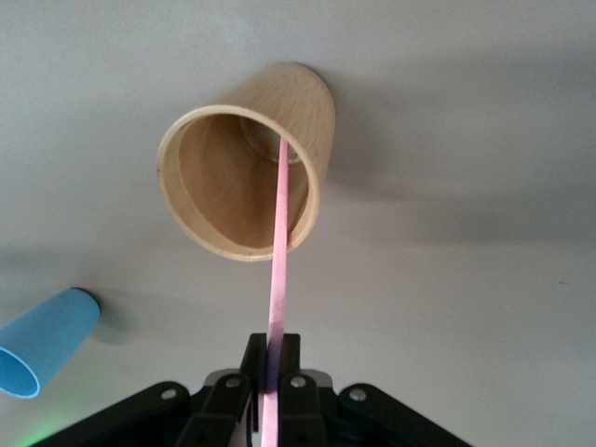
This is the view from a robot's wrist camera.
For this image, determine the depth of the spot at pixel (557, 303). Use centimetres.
Roughly 30.4 centimetres.
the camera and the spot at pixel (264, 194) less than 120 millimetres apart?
no
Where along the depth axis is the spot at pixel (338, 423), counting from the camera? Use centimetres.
About 10.7 centimetres.
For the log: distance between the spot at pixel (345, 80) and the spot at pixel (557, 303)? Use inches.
approx 10.1 inches
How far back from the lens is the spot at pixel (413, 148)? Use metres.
0.270 metres, roughly.
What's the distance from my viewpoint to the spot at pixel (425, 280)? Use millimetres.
323 millimetres.
